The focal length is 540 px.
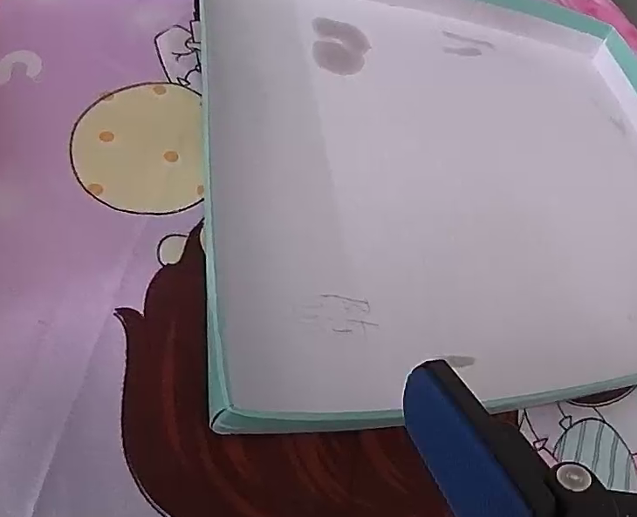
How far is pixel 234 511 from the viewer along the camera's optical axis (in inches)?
5.56

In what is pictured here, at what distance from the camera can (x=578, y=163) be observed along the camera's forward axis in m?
0.269

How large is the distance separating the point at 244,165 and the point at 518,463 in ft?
0.490

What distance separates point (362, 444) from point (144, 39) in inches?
7.45

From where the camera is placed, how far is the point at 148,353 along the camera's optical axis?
0.503ft

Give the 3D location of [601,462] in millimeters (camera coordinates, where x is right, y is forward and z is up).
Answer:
(121, 187, -83)

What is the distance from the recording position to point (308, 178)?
0.671 ft

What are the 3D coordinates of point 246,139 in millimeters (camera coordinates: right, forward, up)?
(-28, 205, 47)

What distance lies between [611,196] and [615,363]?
0.098m

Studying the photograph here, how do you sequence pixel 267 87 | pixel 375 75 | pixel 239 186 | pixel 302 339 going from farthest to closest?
pixel 375 75 → pixel 267 87 → pixel 239 186 → pixel 302 339

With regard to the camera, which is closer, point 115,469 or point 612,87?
point 115,469

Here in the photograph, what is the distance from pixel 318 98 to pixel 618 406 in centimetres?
19.1

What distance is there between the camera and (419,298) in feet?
0.639

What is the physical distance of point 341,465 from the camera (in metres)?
0.159

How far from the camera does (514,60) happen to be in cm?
29.8

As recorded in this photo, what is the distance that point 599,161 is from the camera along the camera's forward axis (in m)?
0.278

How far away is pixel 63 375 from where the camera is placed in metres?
0.140

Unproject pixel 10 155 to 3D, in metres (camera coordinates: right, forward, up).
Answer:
(-0.109, 0.166, 0.036)

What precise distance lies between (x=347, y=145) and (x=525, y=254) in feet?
0.299

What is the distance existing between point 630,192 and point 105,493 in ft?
0.978

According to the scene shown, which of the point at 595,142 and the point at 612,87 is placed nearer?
the point at 595,142

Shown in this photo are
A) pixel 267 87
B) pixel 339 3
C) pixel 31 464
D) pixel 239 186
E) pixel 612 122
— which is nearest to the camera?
pixel 31 464

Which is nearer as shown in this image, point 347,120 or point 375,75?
point 347,120
